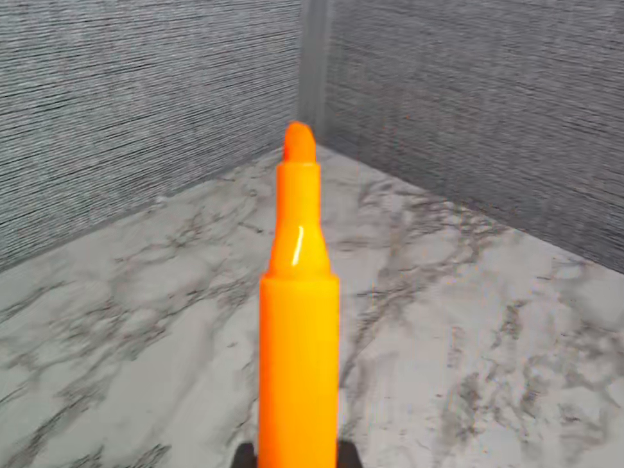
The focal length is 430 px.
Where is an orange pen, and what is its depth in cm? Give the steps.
Location: (298, 347)
Opposite edges: (259, 359), (338, 360)
Size in the image = √((338 − 259)² + (360 − 359)²) = 79 px
Real size ≈ 1.4 cm
Distance from the camera = focal length × real size ÷ size in the image = 430 × 1.4 ÷ 79 = 7.6 cm
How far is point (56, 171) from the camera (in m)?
0.581
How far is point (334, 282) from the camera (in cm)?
7.9
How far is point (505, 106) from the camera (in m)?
0.685
